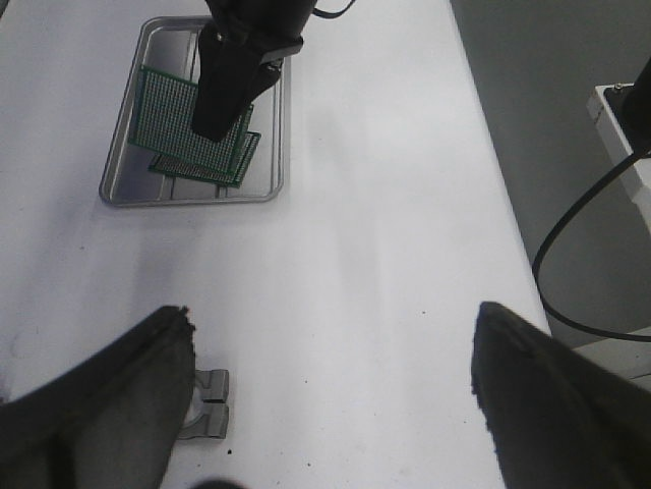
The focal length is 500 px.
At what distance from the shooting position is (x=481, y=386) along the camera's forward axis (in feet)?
0.333

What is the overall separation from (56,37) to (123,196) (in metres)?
0.235

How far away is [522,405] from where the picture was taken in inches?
3.35

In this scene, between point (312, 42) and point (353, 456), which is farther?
point (312, 42)

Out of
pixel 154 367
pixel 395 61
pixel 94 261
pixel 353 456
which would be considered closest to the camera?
pixel 154 367

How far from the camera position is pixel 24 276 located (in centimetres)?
37.0

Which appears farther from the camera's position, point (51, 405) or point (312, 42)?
point (312, 42)

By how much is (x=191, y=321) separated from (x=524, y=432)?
0.296 meters

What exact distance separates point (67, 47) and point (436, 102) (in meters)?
0.374

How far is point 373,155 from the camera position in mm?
426

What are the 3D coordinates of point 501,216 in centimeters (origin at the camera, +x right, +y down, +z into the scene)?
(13.6, -0.4, 38.9)

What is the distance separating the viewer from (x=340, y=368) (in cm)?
32.8

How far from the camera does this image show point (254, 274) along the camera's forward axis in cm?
36.8

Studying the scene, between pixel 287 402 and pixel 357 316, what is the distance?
0.242ft

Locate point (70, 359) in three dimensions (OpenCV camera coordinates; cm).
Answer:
(-17.1, 9.1, 33.6)

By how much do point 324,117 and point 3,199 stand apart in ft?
0.903

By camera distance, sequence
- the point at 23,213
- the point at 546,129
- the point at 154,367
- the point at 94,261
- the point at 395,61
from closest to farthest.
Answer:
the point at 154,367 < the point at 94,261 < the point at 23,213 < the point at 395,61 < the point at 546,129

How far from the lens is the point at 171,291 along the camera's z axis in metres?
0.361

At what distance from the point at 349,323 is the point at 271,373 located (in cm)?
6.2

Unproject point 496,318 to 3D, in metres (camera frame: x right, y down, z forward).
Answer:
(0.033, 0.019, 0.097)

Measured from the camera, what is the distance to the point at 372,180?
16.19 inches

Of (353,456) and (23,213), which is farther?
(23,213)

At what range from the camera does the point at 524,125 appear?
1.344 meters
